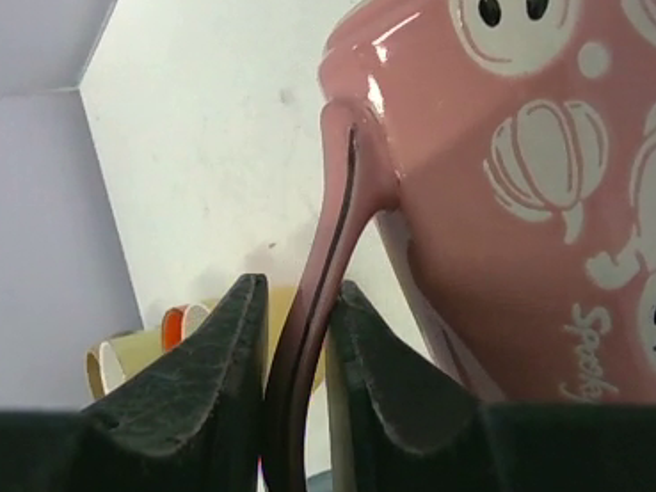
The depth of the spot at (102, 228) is 96.7 cm.
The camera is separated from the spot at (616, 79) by 11.8 cm.
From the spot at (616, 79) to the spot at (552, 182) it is 2.0 cm.
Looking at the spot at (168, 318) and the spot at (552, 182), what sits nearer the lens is the spot at (552, 182).
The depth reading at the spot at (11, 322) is 87.5 cm.
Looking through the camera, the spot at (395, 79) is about 13.1 cm away.
